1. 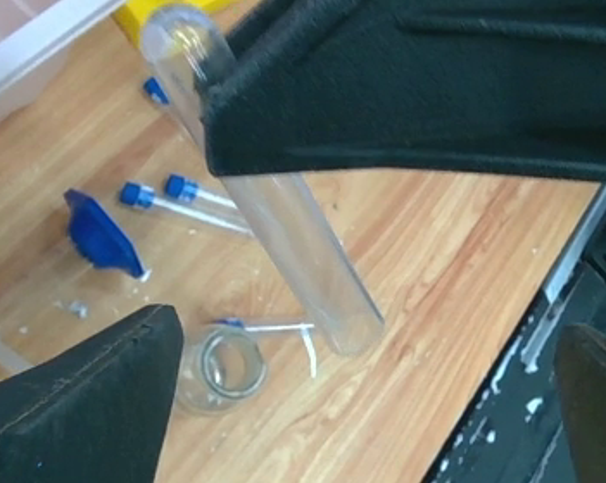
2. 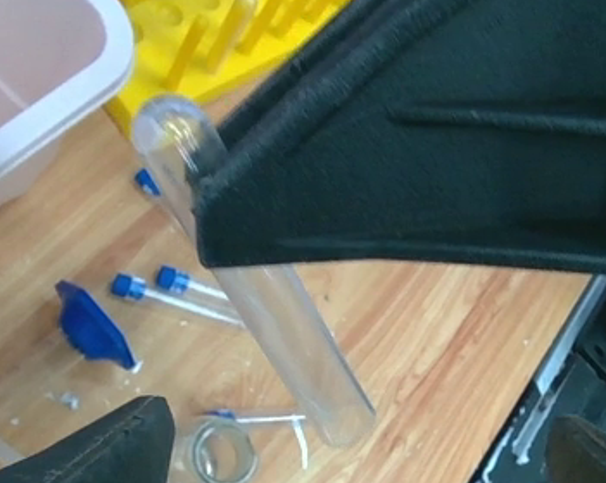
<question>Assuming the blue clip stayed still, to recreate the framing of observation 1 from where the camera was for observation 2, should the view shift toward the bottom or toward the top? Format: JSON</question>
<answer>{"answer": "toward the bottom"}</answer>
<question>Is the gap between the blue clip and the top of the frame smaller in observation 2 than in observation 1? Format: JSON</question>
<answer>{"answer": "no"}</answer>
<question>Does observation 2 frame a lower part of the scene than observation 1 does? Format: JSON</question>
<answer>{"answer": "no"}</answer>
